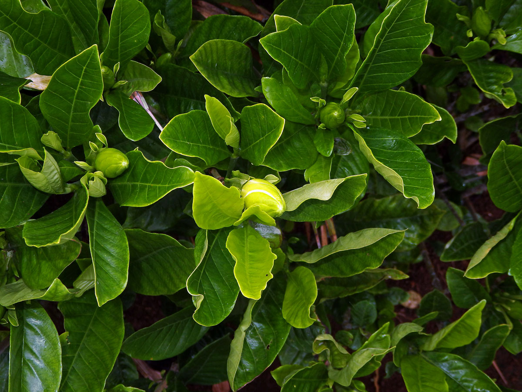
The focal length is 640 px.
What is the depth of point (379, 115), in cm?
48.4
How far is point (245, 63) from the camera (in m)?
0.495
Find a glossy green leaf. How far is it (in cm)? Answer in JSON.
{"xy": [354, 250], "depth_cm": 50.4}
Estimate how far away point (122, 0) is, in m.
0.430
